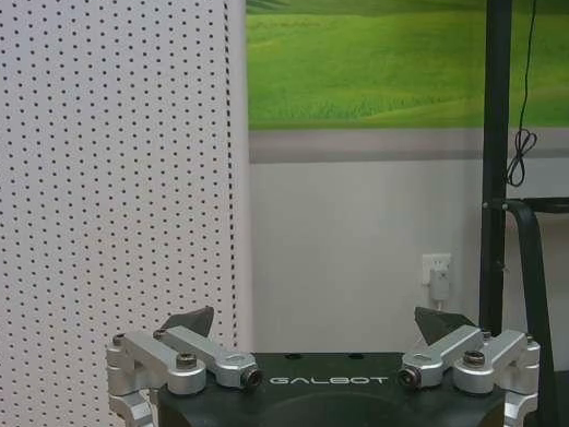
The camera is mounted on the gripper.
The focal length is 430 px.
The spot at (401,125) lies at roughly 114.1 centimeters from the camera.
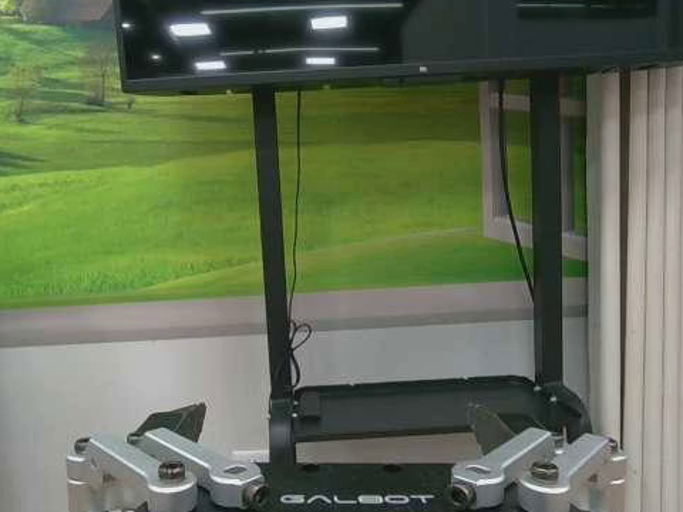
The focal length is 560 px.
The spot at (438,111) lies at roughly 117.3 centimeters from the camera.
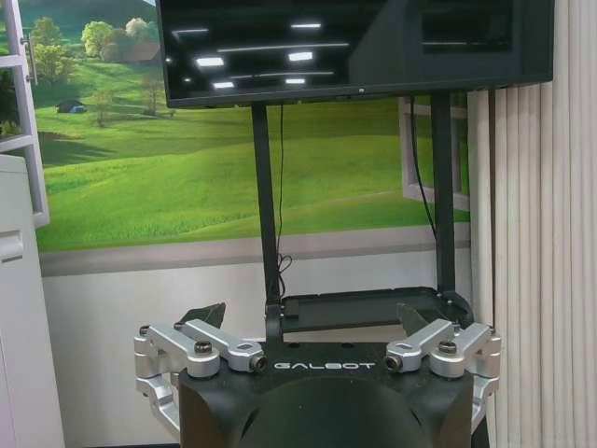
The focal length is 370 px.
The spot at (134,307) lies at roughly 124.6 centimeters from the camera.
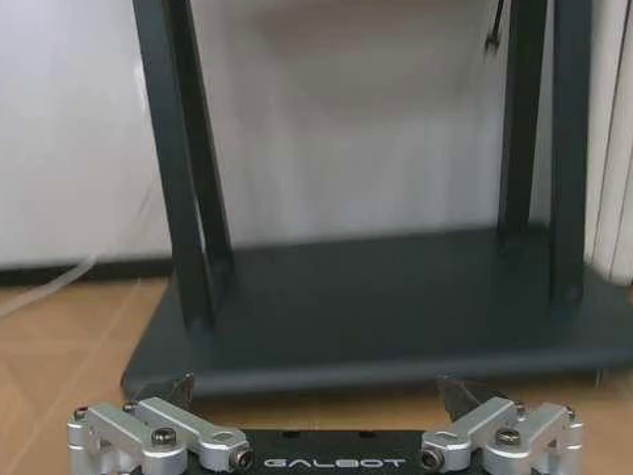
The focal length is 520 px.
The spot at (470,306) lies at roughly 74.6 centimeters from the camera.
